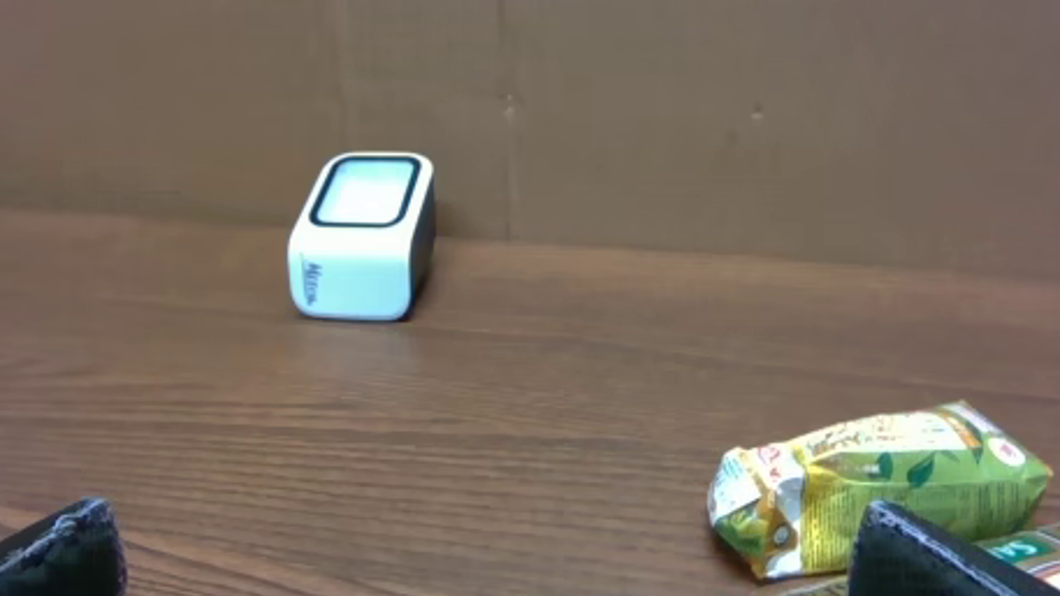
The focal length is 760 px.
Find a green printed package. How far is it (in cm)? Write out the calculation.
Location: (931, 458)
Edge pixels: (713, 524), (1032, 455)
Size in pixels = sqrt((1032 - 713)**2 + (524 - 455)**2) = 326 px
Actual size ~ 13.9 cm
Depth = focal length * actual size / size in pixels = 760 * 13.9 / 326 = 32.4 cm
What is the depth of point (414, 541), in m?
0.345
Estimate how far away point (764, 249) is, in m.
0.601
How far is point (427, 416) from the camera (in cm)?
43.3
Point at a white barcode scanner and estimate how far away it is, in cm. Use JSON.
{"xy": [362, 235], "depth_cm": 52.3}
